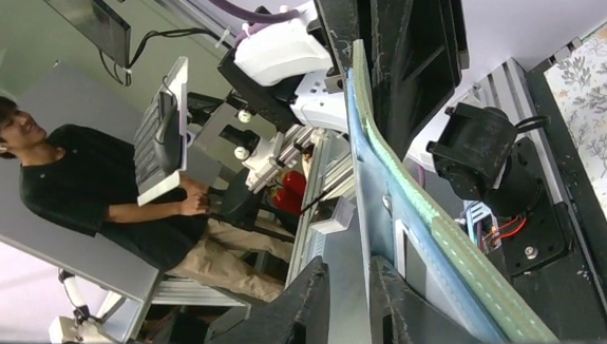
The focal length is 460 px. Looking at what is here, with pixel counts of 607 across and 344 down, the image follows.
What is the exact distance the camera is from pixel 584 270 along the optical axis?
1.352ft

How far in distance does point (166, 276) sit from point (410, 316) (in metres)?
2.574

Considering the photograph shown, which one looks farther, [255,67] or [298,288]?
[255,67]

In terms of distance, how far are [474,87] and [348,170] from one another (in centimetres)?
34.2

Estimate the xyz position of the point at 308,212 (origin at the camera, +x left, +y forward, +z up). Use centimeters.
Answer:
(-1.5, 107.9, -9.7)

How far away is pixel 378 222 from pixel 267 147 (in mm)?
1364

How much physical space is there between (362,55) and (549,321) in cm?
37.6

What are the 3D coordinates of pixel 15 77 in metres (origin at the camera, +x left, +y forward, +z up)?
(1.641, 2.833, 0.534)

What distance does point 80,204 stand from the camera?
193.0 cm

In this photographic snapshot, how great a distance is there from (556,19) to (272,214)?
231.1 centimetres

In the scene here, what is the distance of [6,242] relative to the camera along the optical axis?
194.5cm

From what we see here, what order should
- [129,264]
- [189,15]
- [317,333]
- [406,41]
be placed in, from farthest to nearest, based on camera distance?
[129,264] > [189,15] > [406,41] > [317,333]

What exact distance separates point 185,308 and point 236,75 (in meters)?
2.649

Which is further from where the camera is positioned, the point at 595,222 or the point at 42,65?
the point at 42,65

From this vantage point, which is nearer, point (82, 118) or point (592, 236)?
point (592, 236)

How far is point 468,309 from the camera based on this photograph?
3.36 inches

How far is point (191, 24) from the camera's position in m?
0.772

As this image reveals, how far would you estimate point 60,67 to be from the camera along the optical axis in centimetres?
255.4

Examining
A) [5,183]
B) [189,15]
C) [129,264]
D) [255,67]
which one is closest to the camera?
[255,67]

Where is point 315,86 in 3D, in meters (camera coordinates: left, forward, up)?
(-0.016, 0.556, 0.102)

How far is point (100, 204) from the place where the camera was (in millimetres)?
1955

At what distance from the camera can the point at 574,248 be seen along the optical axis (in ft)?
1.427

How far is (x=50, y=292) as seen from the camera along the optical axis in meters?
2.825
